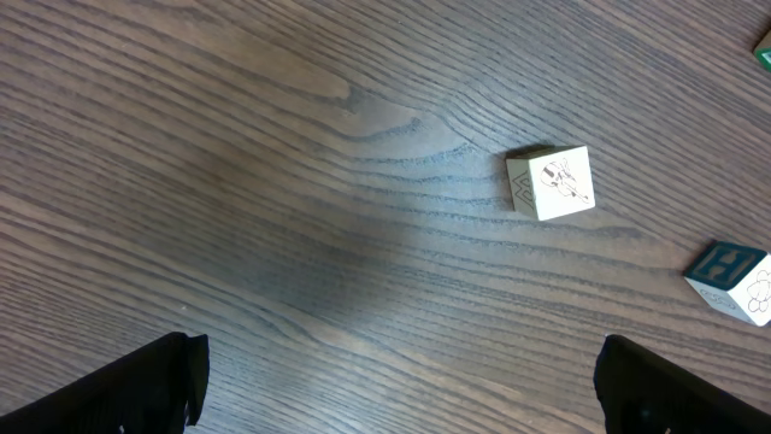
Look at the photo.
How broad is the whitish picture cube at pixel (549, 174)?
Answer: Approx. 0.039 m
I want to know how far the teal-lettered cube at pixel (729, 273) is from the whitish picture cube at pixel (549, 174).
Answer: Approx. 0.127 m
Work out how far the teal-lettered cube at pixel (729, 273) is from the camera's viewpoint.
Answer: Approx. 0.216 m
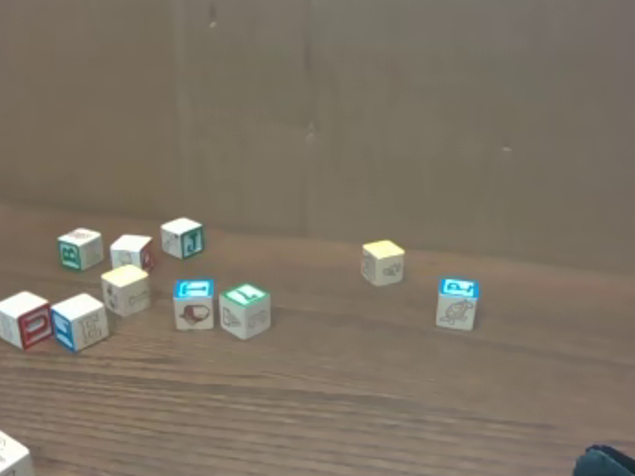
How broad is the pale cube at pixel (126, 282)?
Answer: Approx. 0.036 m
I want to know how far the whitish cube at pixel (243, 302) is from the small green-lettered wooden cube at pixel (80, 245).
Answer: Approx. 0.199 m
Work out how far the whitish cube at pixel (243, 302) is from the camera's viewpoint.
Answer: Approx. 0.458 m
